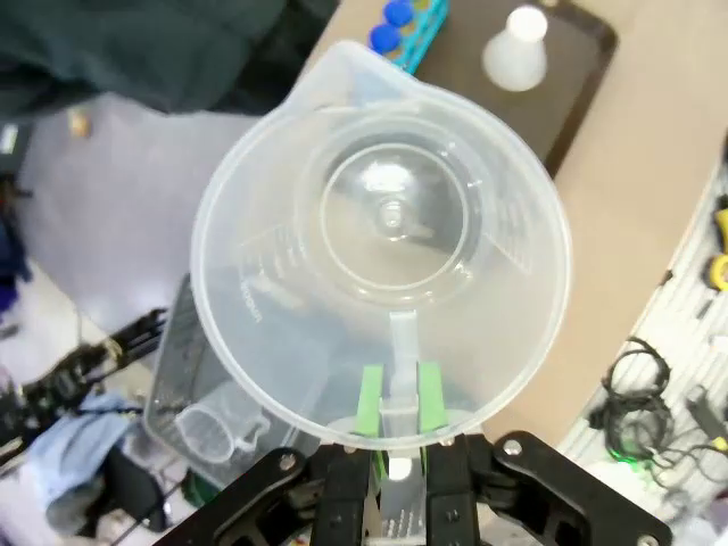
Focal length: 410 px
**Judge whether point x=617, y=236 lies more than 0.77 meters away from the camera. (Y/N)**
N.

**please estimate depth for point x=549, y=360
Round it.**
54 centimeters.

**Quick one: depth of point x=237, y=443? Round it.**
55 centimeters.

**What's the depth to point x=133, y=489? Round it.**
150 centimeters.

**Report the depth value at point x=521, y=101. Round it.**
48 centimeters.

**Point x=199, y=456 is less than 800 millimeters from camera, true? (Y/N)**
Y.

